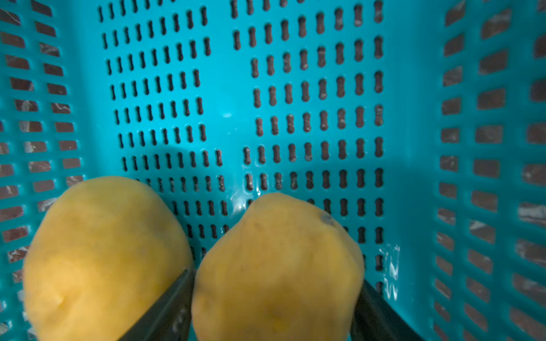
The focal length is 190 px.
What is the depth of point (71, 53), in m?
0.12
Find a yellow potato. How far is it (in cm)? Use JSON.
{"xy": [279, 280], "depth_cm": 6.4}
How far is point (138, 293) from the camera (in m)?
0.08
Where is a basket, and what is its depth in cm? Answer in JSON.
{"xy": [370, 108], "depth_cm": 9.8}
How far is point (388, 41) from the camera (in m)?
0.09
